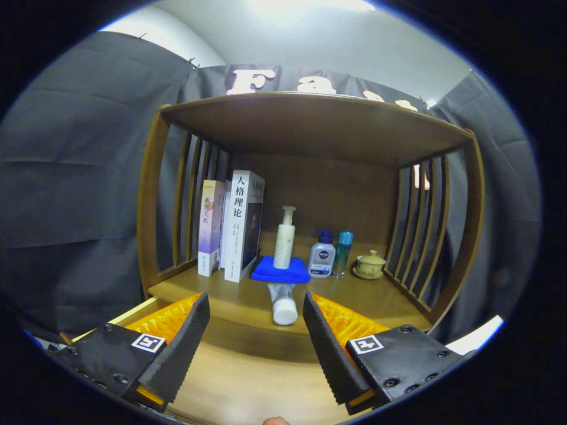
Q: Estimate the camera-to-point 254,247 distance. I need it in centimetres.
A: The range from the camera to point 254,247 is 47.5 centimetres.
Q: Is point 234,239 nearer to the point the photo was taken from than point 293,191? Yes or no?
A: Yes
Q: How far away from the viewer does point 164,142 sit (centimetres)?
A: Point 164,142 is at a depth of 27.6 centimetres.
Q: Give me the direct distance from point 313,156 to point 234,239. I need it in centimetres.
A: The 3D distance between point 313,156 and point 234,239 comes to 35.3 centimetres.
